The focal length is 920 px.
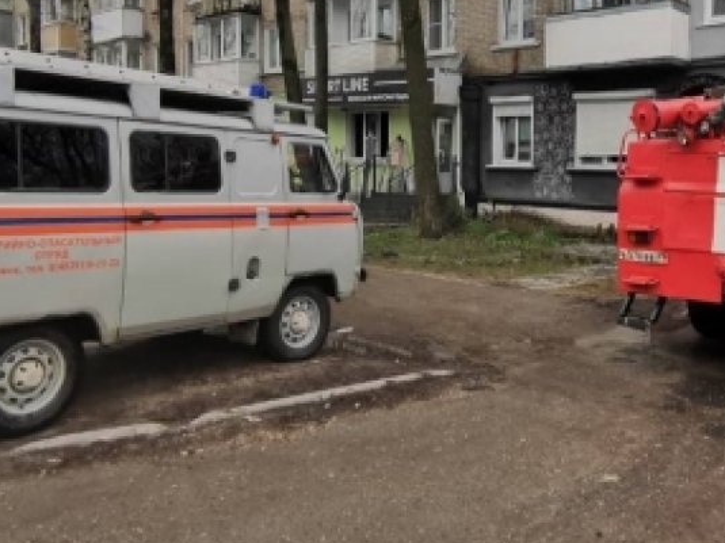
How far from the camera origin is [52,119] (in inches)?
256

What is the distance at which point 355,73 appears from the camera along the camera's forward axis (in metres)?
26.9

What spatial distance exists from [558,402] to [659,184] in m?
2.30

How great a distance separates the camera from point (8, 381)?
6.41m

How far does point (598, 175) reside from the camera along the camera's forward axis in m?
21.0

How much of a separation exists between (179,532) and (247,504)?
1.55 feet

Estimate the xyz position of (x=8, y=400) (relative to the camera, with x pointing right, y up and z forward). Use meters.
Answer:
(-2.30, -0.85, 6.41)

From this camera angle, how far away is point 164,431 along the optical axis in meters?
6.47

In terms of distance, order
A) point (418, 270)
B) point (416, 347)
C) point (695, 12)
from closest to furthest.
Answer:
point (416, 347)
point (418, 270)
point (695, 12)

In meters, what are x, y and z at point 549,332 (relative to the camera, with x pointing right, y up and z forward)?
(2.10, -0.68, 10.09)

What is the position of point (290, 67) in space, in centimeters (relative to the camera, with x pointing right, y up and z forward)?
(-136, 405, 1863)

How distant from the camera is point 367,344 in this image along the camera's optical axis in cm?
937

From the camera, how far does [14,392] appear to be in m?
6.45

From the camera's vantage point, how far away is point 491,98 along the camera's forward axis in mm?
23579

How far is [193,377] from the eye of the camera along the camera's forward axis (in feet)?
26.2

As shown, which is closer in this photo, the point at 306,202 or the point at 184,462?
the point at 184,462

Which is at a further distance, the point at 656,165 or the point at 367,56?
the point at 367,56

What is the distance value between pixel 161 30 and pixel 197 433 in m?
13.1

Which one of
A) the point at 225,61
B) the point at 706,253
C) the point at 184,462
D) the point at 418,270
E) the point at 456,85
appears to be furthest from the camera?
the point at 225,61

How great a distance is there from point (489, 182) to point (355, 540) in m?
20.1

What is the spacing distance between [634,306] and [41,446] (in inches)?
301

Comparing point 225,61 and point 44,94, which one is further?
point 225,61

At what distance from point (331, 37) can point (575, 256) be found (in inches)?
574
